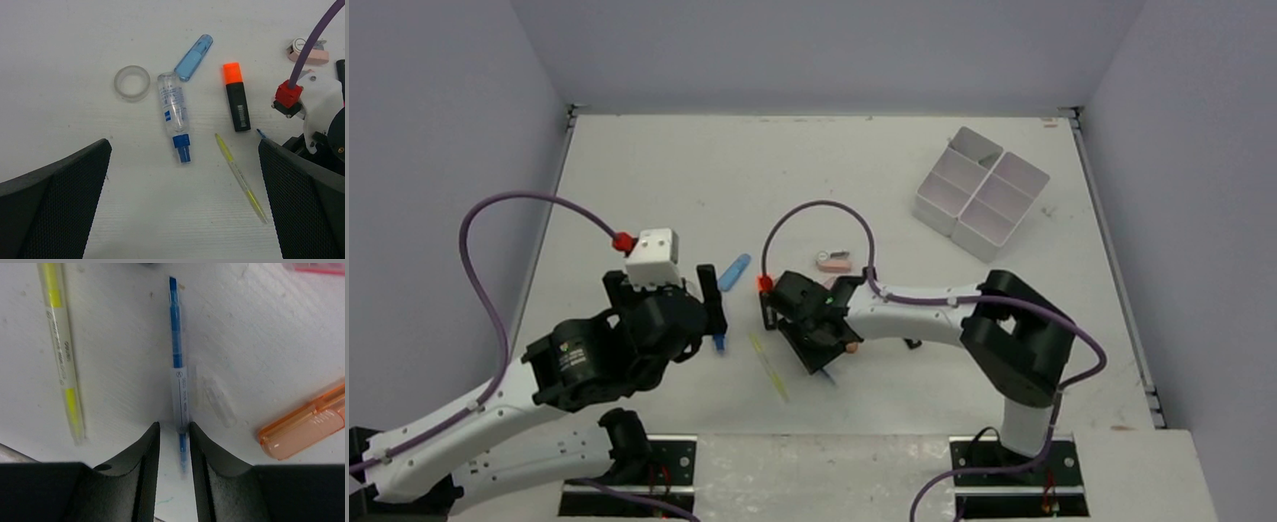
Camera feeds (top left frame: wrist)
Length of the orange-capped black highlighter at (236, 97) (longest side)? ~104 millimetres
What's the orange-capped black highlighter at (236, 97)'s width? ~27 millimetres
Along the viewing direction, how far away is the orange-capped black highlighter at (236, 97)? ~370 millimetres
